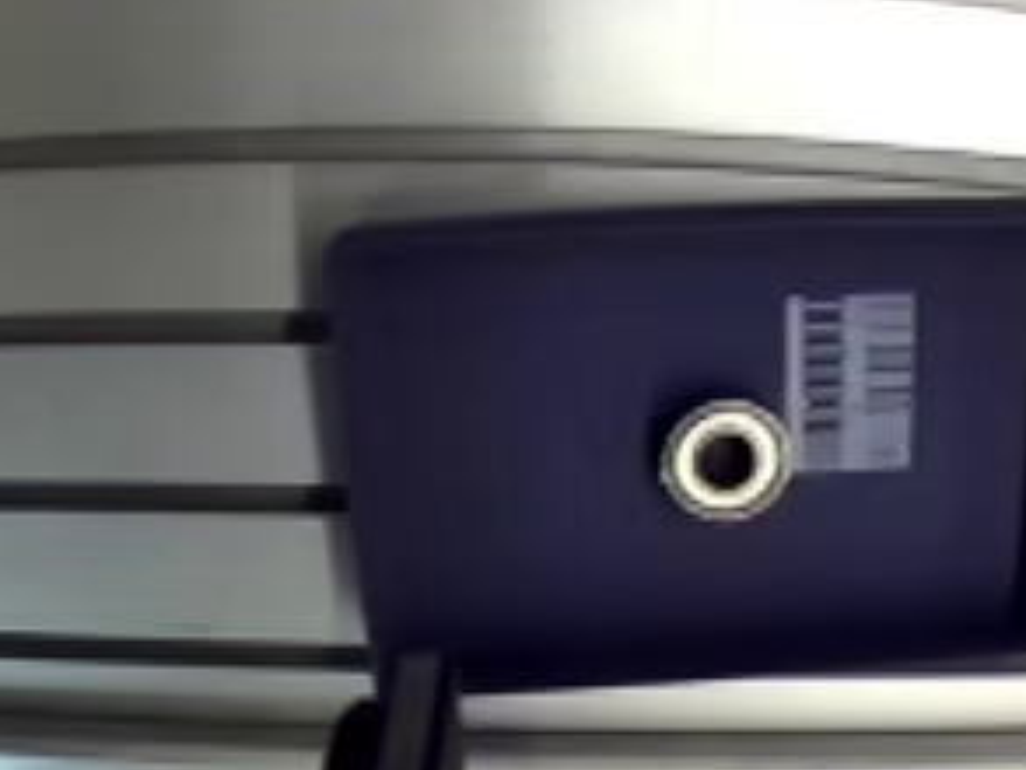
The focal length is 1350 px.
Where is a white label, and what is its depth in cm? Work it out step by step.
Position in the image: (842, 334)
Opposite edges: (850, 295), (850, 470)
Span in pixels = 470 - 295 = 175 px
Real span: about 4.9 cm
Distance = focal length * real span / span in pixels = 1350 * 4.9 / 175 = 37.8 cm
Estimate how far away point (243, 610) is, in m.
0.388
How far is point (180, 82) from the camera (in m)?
0.329
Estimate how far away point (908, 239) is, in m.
0.344
